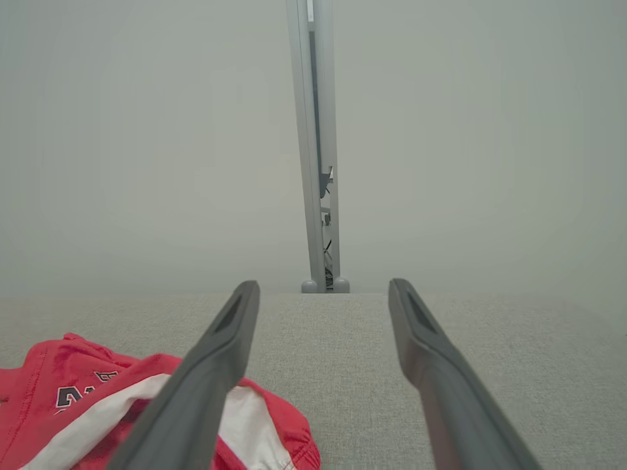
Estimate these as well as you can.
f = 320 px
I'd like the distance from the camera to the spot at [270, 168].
About 68.4 centimeters.
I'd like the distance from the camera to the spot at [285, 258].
About 75.3 centimeters.
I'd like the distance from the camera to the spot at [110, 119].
About 67.0 centimeters.
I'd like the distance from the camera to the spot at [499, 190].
About 65.4 centimeters.
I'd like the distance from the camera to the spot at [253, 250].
About 75.1 centimeters.
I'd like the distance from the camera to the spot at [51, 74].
About 64.6 centimeters.
